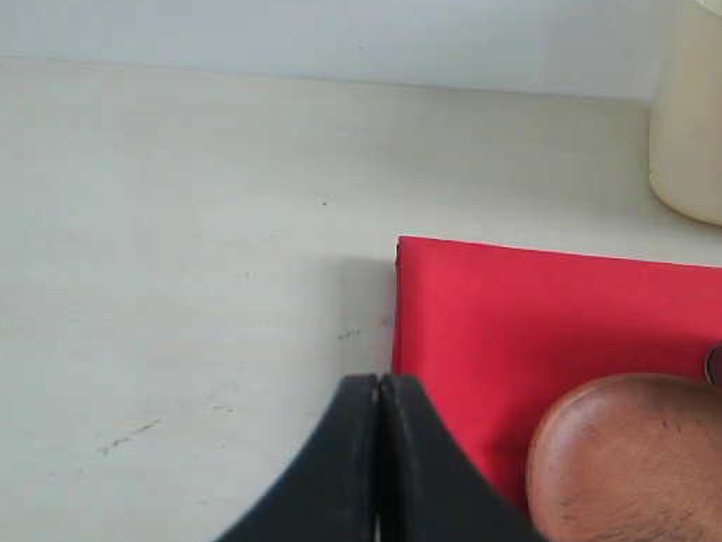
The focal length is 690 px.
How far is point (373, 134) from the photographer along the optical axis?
1.902ft

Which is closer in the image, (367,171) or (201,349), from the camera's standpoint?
(201,349)

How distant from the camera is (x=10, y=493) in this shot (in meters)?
0.304

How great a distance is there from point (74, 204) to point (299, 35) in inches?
10.86

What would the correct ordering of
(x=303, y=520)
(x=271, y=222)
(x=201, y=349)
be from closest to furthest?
(x=303, y=520)
(x=201, y=349)
(x=271, y=222)

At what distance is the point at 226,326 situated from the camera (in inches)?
15.27

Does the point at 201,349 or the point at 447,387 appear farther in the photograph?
the point at 201,349

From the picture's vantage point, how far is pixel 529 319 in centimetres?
37.9

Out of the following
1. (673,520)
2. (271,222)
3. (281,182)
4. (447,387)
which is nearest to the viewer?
(673,520)

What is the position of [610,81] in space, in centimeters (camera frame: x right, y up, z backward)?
(23.7, 18.0, -64.3)

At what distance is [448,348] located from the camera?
0.359 metres

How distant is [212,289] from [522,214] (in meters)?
0.224

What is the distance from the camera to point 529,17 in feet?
2.009

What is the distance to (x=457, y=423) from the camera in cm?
32.4

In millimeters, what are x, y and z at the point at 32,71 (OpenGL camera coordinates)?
(-310, 189, -657)

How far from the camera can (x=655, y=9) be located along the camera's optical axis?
0.598 meters

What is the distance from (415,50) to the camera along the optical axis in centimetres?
64.2

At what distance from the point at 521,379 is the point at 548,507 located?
3.05 inches

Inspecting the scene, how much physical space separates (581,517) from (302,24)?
1.652 feet

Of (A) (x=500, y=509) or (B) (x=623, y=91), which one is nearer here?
(A) (x=500, y=509)

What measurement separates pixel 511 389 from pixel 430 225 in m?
0.162

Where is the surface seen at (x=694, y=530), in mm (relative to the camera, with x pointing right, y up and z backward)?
(134, -104, -280)

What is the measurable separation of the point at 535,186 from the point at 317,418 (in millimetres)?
274
